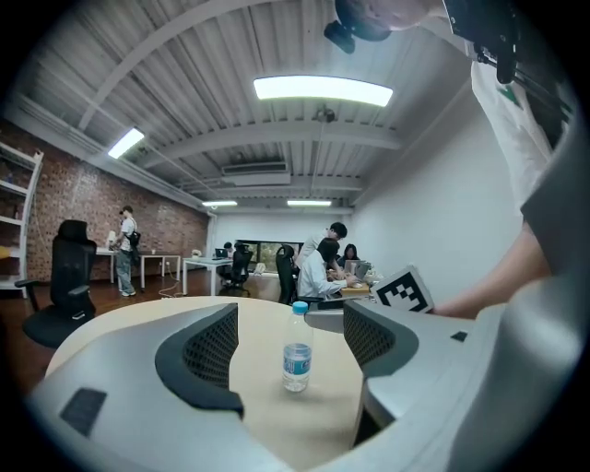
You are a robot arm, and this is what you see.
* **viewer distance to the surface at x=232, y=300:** 0.8 m
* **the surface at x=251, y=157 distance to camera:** 2.8 m
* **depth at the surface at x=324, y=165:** 3.1 m
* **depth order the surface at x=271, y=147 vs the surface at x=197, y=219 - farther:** the surface at x=197, y=219
